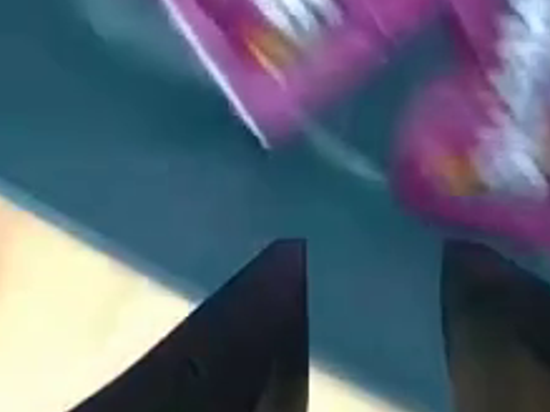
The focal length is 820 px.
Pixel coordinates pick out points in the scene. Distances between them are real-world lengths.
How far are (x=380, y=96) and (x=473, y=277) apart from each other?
11.7cm

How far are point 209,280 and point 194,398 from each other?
8.0cm

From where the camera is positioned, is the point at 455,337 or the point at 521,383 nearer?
the point at 521,383

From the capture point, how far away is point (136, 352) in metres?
0.238

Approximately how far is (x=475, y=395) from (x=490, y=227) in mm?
113

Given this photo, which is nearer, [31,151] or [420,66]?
[31,151]

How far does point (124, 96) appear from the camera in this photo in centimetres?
20.0

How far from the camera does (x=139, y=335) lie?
0.775 ft

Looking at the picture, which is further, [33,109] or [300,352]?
[33,109]

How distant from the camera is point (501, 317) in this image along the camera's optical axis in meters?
0.082

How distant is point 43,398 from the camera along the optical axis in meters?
0.247

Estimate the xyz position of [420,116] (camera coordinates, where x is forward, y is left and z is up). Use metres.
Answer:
(0.200, -0.036, 0.022)

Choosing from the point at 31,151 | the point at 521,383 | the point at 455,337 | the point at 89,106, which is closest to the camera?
the point at 521,383

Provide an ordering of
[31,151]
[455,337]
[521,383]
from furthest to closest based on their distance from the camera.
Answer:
[31,151] → [455,337] → [521,383]

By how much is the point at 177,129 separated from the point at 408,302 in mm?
70

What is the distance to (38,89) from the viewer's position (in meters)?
0.182

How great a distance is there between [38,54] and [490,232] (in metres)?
0.117

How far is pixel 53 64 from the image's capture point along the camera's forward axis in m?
0.194

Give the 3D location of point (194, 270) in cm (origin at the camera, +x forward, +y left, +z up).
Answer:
(14.6, 1.4, -1.1)

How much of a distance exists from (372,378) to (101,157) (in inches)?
2.82

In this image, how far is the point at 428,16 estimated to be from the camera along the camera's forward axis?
0.191m

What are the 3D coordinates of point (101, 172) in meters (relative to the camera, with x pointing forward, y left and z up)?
(0.164, 0.034, 0.007)

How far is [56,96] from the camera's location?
183 mm
